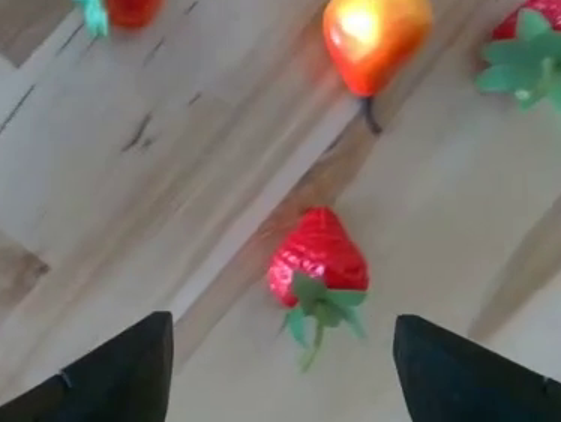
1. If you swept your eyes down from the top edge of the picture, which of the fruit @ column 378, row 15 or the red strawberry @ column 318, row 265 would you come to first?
the fruit
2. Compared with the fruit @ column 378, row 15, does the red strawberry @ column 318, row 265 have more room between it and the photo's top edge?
yes
